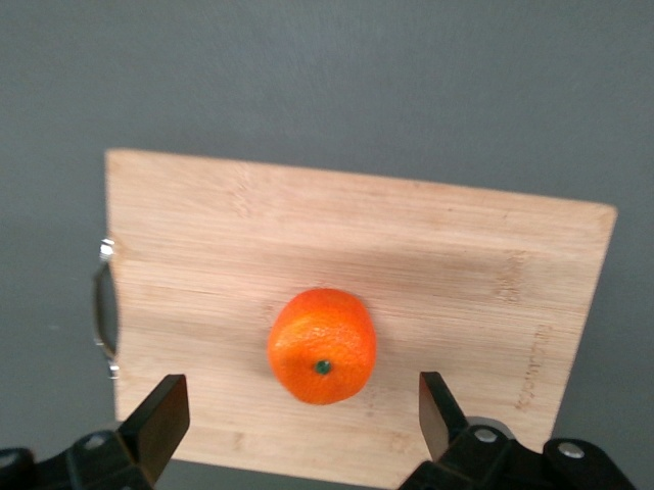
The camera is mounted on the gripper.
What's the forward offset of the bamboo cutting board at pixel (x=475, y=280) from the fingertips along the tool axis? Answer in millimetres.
About 104 mm along the axis.
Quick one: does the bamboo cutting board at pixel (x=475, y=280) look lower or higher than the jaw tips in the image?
In the image, the bamboo cutting board at pixel (x=475, y=280) appears higher than the jaw tips.
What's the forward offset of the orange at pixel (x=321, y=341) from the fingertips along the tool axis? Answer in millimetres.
About 57 mm along the axis.
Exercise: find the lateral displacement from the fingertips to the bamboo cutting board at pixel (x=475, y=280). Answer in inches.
4.2 in to the right, roughly.
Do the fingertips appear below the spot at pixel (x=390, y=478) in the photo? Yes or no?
No.
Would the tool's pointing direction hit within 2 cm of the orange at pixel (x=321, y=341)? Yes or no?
yes
